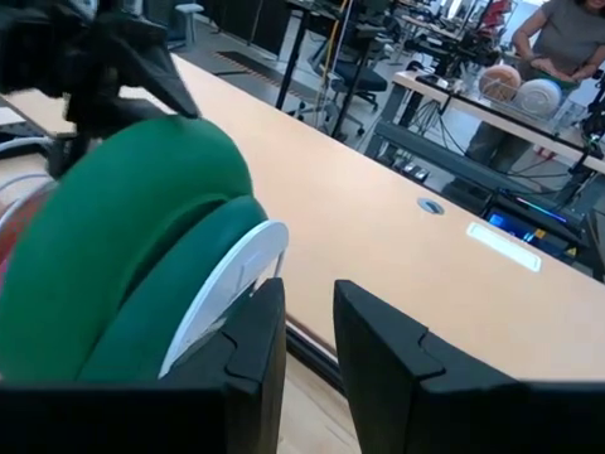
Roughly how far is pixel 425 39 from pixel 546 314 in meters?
2.26

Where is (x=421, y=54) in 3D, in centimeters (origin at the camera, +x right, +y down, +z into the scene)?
(78.1, -113.6, 274.8)

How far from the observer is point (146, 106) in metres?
0.31

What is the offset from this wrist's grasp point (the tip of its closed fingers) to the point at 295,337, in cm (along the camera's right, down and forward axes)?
(-1.3, 12.7, 43.0)

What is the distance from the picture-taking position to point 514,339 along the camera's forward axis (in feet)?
2.44

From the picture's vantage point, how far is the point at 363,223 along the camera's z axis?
0.91 m

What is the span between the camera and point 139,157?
0.23 meters

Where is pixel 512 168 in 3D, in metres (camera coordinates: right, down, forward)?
(1.447, -0.406, 2.923)

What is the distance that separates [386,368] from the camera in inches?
2.96

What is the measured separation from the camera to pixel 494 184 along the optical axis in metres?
2.35

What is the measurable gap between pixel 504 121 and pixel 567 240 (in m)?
0.67

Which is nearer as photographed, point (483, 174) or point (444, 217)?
point (444, 217)

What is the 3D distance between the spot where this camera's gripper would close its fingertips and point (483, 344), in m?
0.69

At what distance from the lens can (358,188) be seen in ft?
3.46

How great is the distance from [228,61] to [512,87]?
3.07 meters

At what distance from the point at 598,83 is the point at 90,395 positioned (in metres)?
3.25

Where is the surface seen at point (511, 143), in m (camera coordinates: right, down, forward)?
(1.367, -0.552, 2.777)

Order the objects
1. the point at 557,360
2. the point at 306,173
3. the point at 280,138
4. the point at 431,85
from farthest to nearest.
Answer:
the point at 431,85 > the point at 280,138 > the point at 306,173 > the point at 557,360

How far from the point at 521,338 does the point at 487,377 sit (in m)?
0.80

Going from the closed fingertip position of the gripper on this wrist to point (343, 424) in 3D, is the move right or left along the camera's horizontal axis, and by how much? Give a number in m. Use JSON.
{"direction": "right", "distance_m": 0.044}

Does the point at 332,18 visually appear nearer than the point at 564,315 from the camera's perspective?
No

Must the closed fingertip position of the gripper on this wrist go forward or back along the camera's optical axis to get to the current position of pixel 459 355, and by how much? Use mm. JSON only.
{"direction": "back", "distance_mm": 42}

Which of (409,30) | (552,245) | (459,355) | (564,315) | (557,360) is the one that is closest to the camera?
(459,355)

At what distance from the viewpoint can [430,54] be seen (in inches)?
103.38

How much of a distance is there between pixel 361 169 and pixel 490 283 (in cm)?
46.0

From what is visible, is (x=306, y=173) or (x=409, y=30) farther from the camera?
(x=409, y=30)

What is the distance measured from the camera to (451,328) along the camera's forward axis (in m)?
0.71
